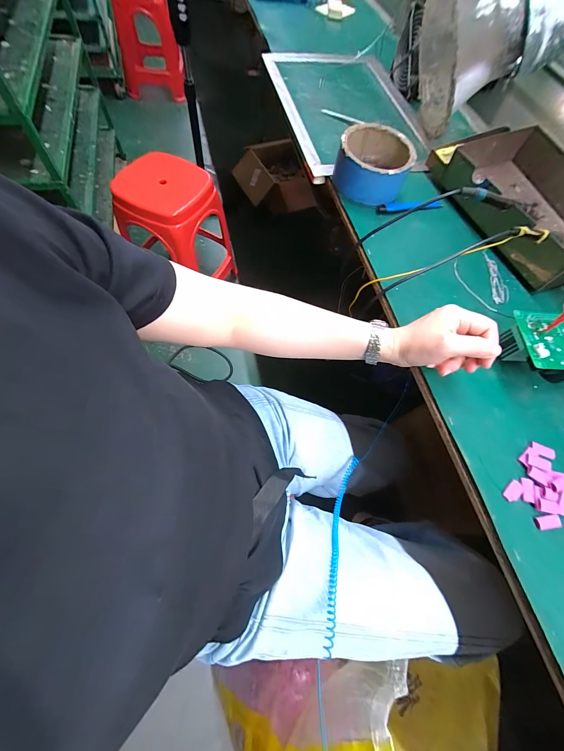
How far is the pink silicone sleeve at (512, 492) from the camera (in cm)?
30.8
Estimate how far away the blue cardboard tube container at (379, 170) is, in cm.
48.0
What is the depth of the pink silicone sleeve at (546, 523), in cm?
29.7
